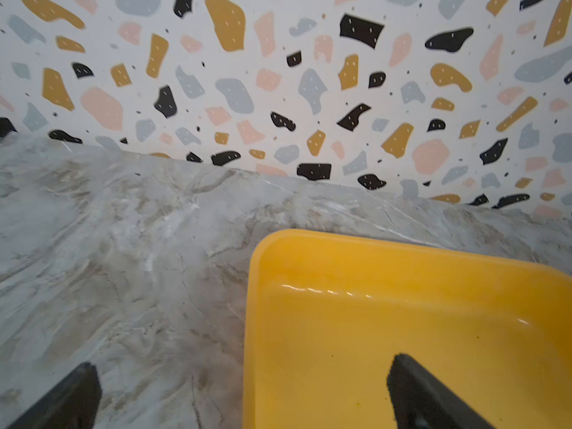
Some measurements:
Query: Looking at this photo, what's the depth of point (343, 87)? Use meters. Digits only.
Result: 0.399
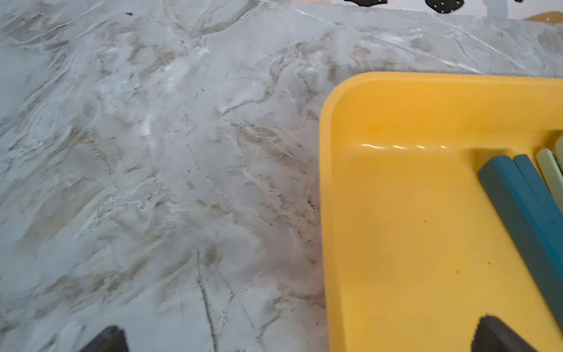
Query: Looking at this photo, what's the depth of point (426, 321)? Use meters. Digits only.
Result: 0.236
